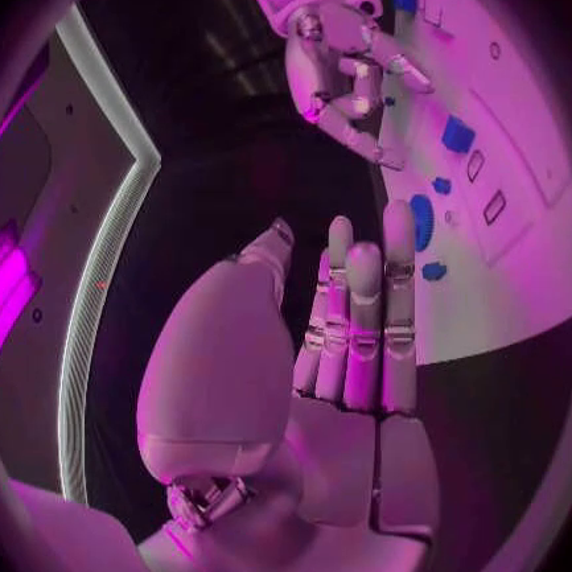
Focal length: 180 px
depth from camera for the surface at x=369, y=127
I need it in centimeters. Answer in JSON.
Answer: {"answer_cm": 38.2}
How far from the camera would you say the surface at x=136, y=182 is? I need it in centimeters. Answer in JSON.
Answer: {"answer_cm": 113.1}
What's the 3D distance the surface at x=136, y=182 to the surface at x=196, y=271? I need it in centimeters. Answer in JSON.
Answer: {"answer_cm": 114.6}
